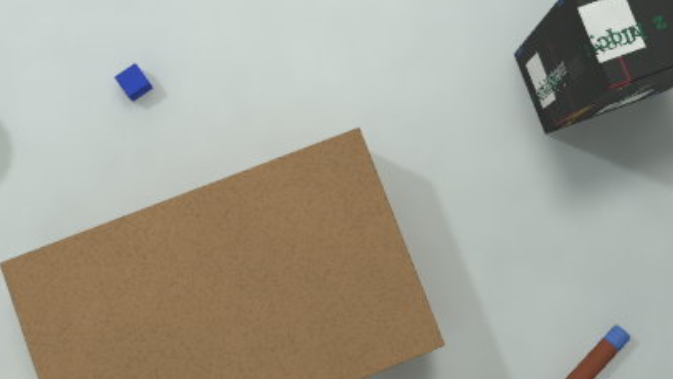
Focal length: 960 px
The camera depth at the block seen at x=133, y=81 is 70.7 cm.
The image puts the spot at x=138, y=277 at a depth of 63.5 cm.
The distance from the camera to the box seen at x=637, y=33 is 56.4 cm.
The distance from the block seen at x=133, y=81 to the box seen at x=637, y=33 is 35.8 cm.
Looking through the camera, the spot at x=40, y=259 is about 63.5 cm away.
